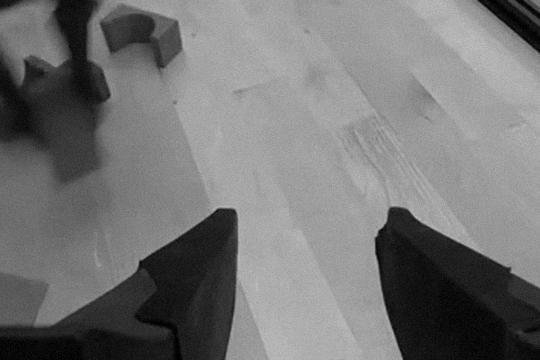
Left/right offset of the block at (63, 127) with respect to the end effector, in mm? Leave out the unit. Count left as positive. 130
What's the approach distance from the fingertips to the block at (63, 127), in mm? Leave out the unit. 175
